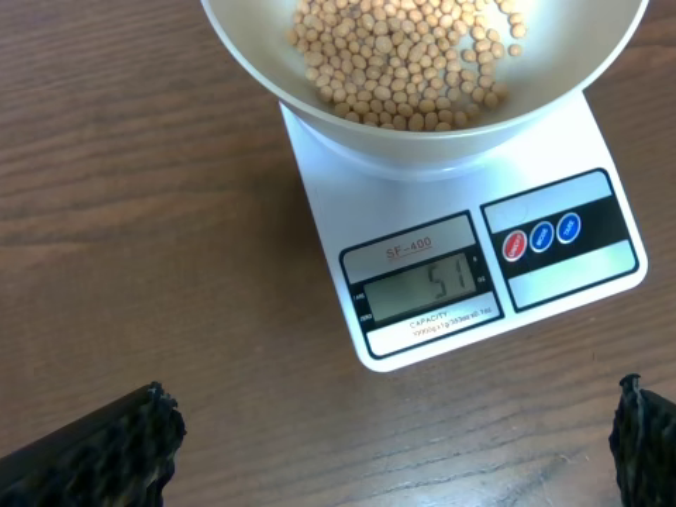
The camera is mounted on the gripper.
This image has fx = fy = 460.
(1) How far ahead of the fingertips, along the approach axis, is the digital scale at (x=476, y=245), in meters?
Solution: Roughly 0.132 m ahead of the tips.
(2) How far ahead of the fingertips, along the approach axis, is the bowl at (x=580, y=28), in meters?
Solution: Roughly 0.140 m ahead of the tips.
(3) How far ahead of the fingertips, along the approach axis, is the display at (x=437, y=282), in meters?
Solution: Roughly 0.122 m ahead of the tips.
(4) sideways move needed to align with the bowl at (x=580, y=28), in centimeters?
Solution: 7.7 cm to the right, approximately.
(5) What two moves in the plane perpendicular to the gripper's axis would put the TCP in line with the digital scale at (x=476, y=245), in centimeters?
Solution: Aligning the claw with the digital scale at (x=476, y=245) in the gripper's frame takes 3.9 cm to the right and 2.2 cm down.
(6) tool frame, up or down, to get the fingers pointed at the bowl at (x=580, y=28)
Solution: To aim directly at the bowl at (x=580, y=28), the end effector must shift, in its own frame, up.
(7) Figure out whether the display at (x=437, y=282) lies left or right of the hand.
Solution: Confirmed: right.
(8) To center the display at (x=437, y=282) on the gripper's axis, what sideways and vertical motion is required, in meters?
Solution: The alignment correction needed for the display at (x=437, y=282) in the gripper's frame is 0.020 m to the right and 0.037 m down.
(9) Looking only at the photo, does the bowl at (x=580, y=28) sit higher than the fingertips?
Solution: Yes.
